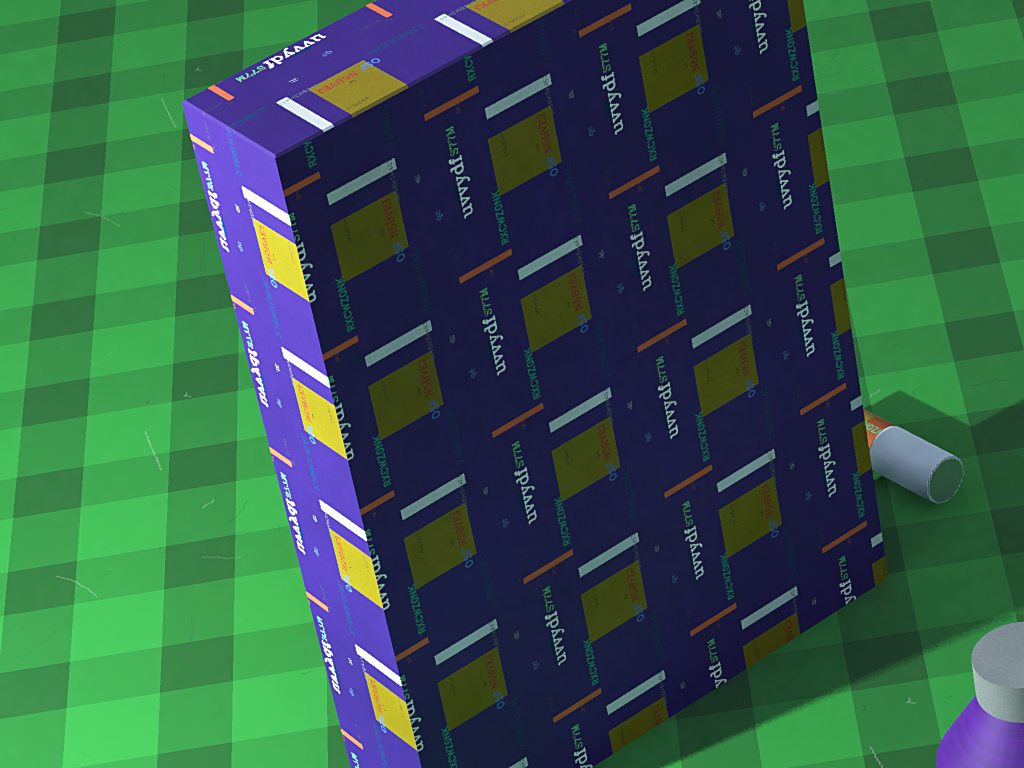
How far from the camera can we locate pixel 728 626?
1.35m

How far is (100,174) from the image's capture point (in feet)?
5.61

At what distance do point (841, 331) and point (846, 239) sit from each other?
24.5 cm

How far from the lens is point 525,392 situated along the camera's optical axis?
1254mm

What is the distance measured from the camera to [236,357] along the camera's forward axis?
1578 mm

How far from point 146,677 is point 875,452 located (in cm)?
27.2

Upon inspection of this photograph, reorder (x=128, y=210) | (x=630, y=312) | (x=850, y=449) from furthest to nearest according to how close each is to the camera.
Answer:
(x=128, y=210) → (x=850, y=449) → (x=630, y=312)

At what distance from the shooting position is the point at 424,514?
1248mm

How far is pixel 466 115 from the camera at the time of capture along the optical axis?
1196 mm

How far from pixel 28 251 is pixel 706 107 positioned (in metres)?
0.49

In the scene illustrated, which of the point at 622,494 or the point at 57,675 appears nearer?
the point at 622,494

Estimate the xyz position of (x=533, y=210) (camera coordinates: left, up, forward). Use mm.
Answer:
(-7, 53, 1227)

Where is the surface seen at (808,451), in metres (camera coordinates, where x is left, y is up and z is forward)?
(-0.099, -0.023, 1.345)

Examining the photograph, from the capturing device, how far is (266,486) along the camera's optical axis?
1.50 metres

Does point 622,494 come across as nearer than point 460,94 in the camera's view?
No

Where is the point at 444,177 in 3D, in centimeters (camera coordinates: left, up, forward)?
(2.0, 6.2, 120.0)

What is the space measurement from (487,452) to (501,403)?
0.02 metres

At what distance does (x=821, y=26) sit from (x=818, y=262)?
0.41 meters

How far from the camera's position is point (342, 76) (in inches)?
46.78

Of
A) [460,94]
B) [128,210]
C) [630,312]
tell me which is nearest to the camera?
[460,94]

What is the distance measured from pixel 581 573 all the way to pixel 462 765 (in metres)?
0.07

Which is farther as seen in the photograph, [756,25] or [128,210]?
[128,210]

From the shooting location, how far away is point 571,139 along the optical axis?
122.5cm
